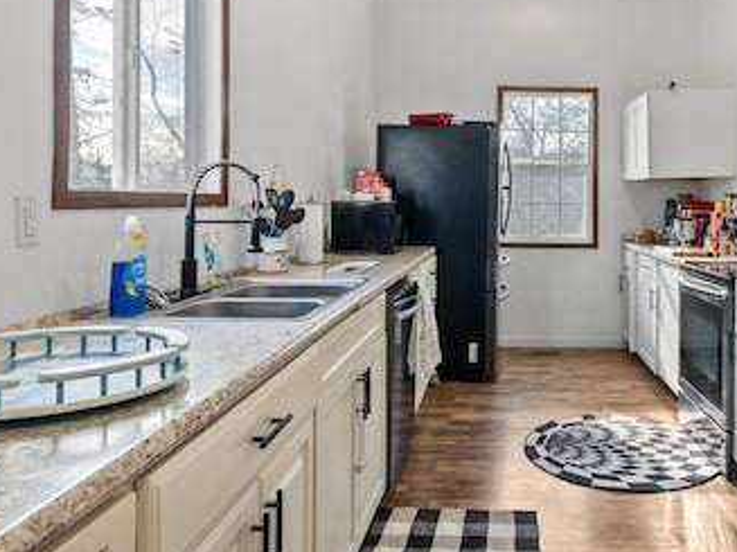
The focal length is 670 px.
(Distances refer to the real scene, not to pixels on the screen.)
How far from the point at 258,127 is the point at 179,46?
556mm

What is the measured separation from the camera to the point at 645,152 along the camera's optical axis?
428cm

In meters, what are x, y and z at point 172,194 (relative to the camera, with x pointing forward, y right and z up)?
(2.26, -0.59, 0.27)

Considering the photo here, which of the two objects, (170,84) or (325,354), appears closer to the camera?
(325,354)

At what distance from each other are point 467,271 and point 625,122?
1.89 metres

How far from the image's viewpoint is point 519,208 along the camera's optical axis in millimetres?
5322

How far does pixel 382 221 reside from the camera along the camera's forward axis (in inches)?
148

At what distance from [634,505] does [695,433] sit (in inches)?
36.5

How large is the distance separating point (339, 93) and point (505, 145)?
1.55 metres

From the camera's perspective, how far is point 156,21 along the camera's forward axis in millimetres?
2288

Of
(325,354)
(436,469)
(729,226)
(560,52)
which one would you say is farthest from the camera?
(560,52)

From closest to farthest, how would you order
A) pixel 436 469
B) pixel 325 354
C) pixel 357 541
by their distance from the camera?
pixel 325 354, pixel 357 541, pixel 436 469

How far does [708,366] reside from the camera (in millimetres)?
2947

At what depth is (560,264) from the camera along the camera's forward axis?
522 cm

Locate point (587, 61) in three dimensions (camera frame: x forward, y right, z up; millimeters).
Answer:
(5006, 1754, 1726)

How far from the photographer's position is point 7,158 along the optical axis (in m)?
1.52

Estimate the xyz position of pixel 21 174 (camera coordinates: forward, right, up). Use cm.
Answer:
(157, -71, 23)

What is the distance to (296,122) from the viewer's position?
3.46 metres

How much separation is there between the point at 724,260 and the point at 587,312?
5.97ft

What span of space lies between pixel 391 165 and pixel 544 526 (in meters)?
2.56

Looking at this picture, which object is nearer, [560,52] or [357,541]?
[357,541]

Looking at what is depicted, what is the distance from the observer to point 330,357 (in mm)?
1826
